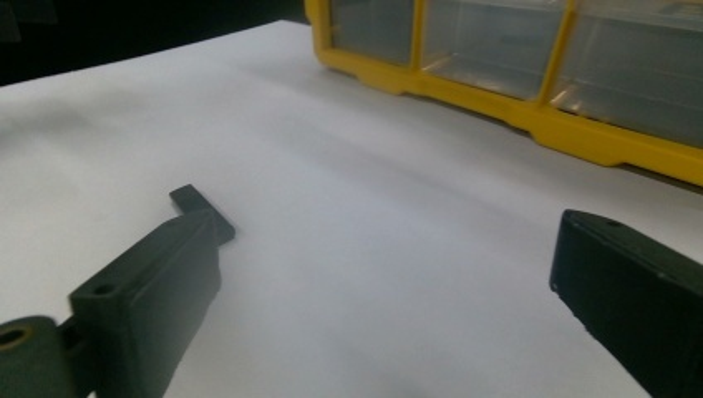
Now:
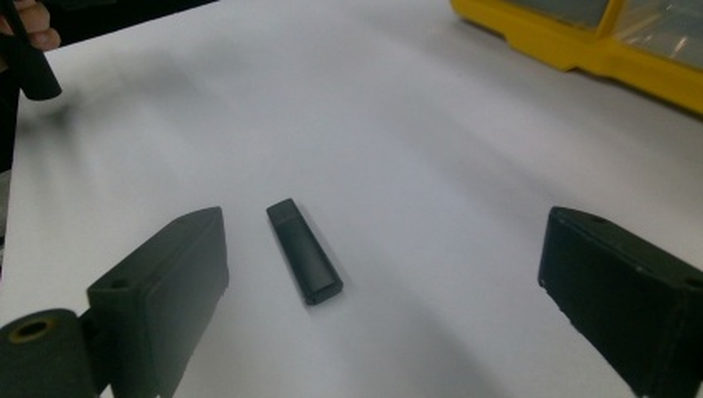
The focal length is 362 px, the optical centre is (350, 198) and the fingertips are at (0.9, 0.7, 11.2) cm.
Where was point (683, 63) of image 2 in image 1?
[460, 82]
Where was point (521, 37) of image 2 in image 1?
[366, 75]
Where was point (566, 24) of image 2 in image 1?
[392, 64]
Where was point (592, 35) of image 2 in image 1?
[407, 69]
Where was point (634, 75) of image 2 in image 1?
[437, 92]
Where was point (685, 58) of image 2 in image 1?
[461, 79]
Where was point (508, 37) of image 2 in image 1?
[359, 76]
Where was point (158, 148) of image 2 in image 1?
[58, 167]
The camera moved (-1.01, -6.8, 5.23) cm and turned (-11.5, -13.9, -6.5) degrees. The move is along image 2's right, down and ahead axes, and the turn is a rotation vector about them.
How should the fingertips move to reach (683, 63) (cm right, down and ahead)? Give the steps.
Same point in image 1: (460, 82)
Lens distortion: small
With the camera's turn undone = (460, 82) rotated by (11.5, 13.9, 6.5) degrees = (604, -4)
Disparity in x = 604 - 683 = -79 px
Pixels from centre = 604 - 350 = 254 px
Depth = (focal length · move right - pixels from centre · move ahead) / disparity = (362 · (-1.01) - 254 · 5.23) / (-79) = (-365.62 - 1328.42) / (-79) = -1694.04 / (-79) = 21.4 cm
Right of the camera ≈ 19.9 cm
Down from the camera ≈ -8.1 cm
From the fingertips = (right, down, depth) - fingertips = (19.9, -8.1, 21.4) - (0.9, 0.7, 11.2) = (19.0, -8.8, 10.2) cm
Is that point where the fingertips would close? no
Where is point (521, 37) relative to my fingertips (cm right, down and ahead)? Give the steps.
Same point in image 1: (366, 75)
Lens distortion: small
With the camera's turn undone = (366, 75) rotated by (11.5, 13.9, 6.5) degrees = (484, -14)
Disparity in y = -14 - 37 = -51 px
Pixels from centre = -14 - 198 = -212 px
Depth = (focal length · move down - pixels from centre · move ahead) / disparity = (362 · (-6.8) - (-212) · 5.23) / (-51) = (-2461.6 - (-1108.76)) / (-51) = -1352.84 / (-51) = 26.5 cm
Right of the camera = (x - centre x) · depth / focal length = (521 - 350) · 26.5 / 362 = 12.5 cm
Down from the camera = (y - centre y) · depth / focal length = (37 - 198) · 26.5 / 362 = -11.8 cm
From the fingertips = (right, down, depth) - fingertips = (12.5, -11.8, 26.5) - (0.9, 0.7, 11.2) = (11.6, -12.5, 15.3) cm
Is that point where the fingertips would close? no
